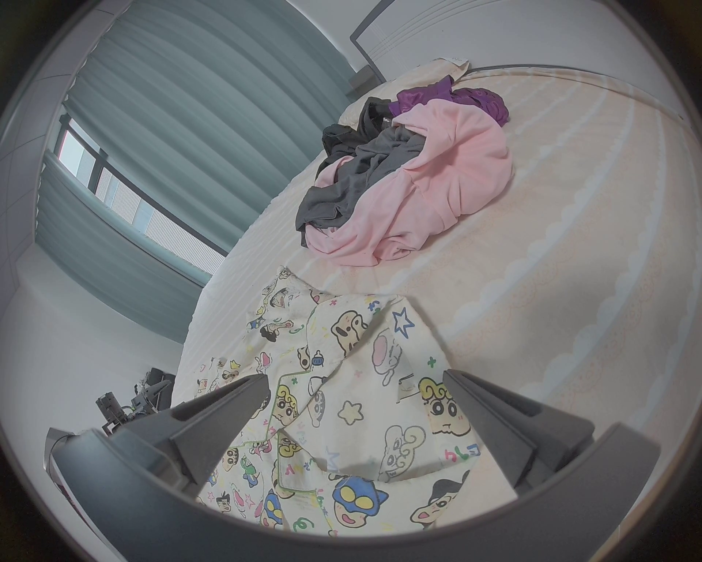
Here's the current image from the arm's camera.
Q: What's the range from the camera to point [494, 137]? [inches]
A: Looks like 5.3 inches.
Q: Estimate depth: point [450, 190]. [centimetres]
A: Maybe 17.0 centimetres.
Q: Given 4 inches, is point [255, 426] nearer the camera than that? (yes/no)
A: no
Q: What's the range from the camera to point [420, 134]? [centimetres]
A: Its depth is about 17.1 centimetres.
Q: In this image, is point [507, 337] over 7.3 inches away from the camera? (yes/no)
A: no
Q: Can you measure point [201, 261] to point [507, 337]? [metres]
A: Approximately 2.094 metres.
